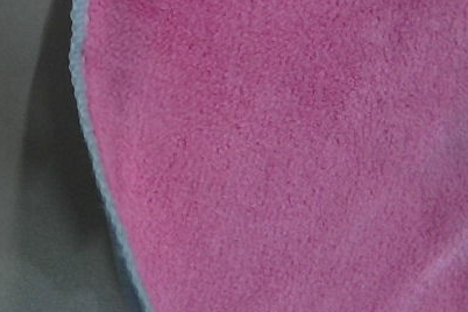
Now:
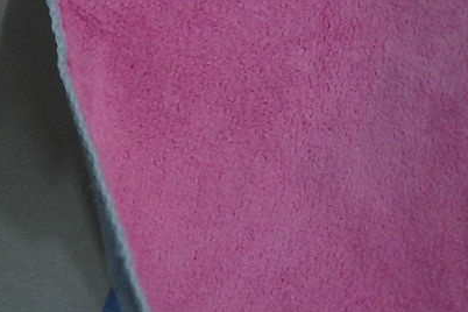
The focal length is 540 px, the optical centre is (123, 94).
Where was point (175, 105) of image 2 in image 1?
[238, 87]
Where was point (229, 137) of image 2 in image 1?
[299, 120]
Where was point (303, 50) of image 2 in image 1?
[377, 20]
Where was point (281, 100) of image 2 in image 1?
[353, 77]
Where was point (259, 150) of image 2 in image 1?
[331, 133]
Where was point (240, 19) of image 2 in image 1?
out of view
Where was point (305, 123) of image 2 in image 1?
[380, 102]
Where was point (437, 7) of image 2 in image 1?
out of view
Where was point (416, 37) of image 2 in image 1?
out of view
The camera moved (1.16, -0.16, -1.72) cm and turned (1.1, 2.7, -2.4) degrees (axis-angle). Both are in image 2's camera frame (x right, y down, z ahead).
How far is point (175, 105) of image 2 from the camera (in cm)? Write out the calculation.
Same point in image 1: (238, 87)
Lens distortion: small
Without the rotation = (238, 87) rotated by (-1.1, -2.7, 2.4) degrees = (212, 102)
Disparity in x = 212 - 175 = 37 px
Pixels from centre = 212 - 123 = 89 px
Depth = (focal length * move right - pixels from centre * move ahead) / disparity = (540 * 1.16 - 89 * (-1.72)) / 37 = (626.4 - (-153.08)) / 37 = 779.48 / 37 = 21.1 cm
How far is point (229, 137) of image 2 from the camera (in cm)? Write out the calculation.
Same point in image 1: (299, 120)
Lens distortion: small
Without the rotation = (299, 120) rotated by (-1.1, -2.7, 2.4) degrees = (270, 137)
Disparity in x = 270 - 229 = 41 px
Pixels from centre = 270 - 123 = 147 px
Depth = (focal length * move right - pixels from centre * move ahead) / disparity = (540 * 1.16 - 147 * (-1.72)) / 41 = (626.4 - (-252.84)) / 41 = 879.24 / 41 = 21.4 cm
